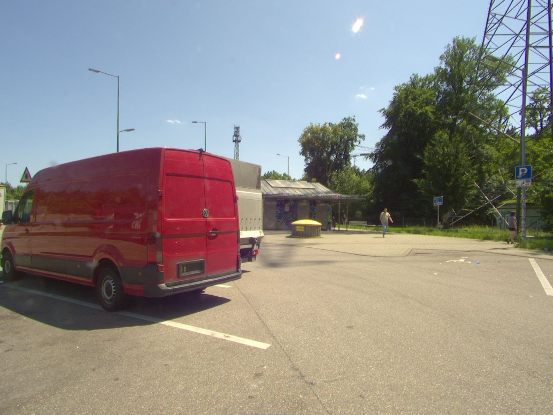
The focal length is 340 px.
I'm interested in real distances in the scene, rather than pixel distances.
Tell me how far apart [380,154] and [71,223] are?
52311 mm

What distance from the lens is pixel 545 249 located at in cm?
1484

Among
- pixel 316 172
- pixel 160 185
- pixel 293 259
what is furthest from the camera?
pixel 316 172

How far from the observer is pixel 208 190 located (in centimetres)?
558

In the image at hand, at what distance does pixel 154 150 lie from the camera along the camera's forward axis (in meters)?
5.03

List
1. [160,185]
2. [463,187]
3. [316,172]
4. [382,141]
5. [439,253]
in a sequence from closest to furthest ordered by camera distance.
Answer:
[160,185] → [439,253] → [463,187] → [382,141] → [316,172]

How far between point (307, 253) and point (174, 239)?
9489mm

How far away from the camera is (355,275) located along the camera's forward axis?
891 centimetres

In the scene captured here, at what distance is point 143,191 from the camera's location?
198 inches

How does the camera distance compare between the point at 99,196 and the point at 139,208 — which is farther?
the point at 99,196

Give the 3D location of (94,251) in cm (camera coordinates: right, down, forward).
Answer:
(-304, 70, 554)

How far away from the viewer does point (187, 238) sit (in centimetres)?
516

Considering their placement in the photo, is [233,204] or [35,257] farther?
[35,257]

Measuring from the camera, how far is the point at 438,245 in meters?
17.5

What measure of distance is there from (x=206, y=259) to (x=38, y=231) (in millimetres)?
4108

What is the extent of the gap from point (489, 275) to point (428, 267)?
1.67 meters

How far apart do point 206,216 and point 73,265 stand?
266cm

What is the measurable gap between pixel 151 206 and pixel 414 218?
50.4 metres

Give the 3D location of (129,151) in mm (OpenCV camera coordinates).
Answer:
(-2369, -859, 5372)

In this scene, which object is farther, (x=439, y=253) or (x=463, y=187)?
(x=463, y=187)

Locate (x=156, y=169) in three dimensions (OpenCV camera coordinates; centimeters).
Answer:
(-176, -53, 490)

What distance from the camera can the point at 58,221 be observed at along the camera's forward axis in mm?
6400

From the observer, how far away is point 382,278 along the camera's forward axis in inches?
331
